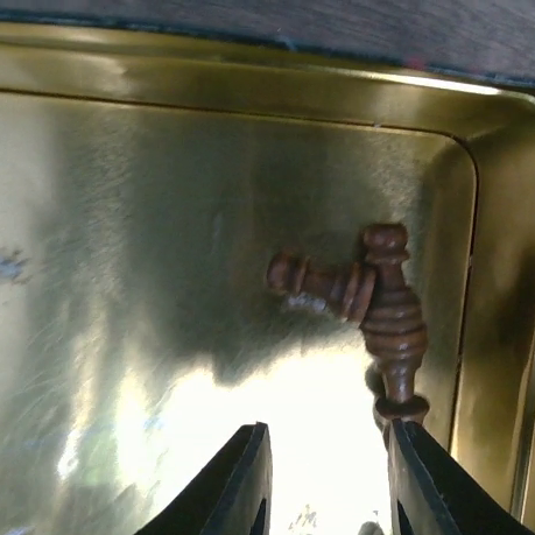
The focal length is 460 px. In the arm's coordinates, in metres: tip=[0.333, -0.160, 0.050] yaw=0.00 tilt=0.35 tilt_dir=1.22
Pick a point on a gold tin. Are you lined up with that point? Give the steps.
Gold tin: pixel (135, 169)
Spot straight below the gripper: (315, 389)
Gap right in the picture ≈ -0.047 m
Gap up in the picture ≈ 0.063 m
Picture right, in the arm's axes = (cos(yaw), sin(yaw)) = (cos(0.00), sin(0.00)) = (1.000, 0.000)
Picture up, in the arm's axes = (-sin(yaw), cos(yaw)) = (0.000, 1.000)
Move = gap right × picture right + gap up × picture up = -0.047 × (1.000, 0.000) + 0.063 × (0.000, 1.000) = (-0.047, 0.063) m
Goal = tip + move = (0.333, -0.160) + (-0.047, 0.063) = (0.286, -0.097) m
Distance to move = √((-0.047)² + 0.063²) = 0.079 m
Lined up (within 0.02 m)? 0.079 ≥ 0.02, so no
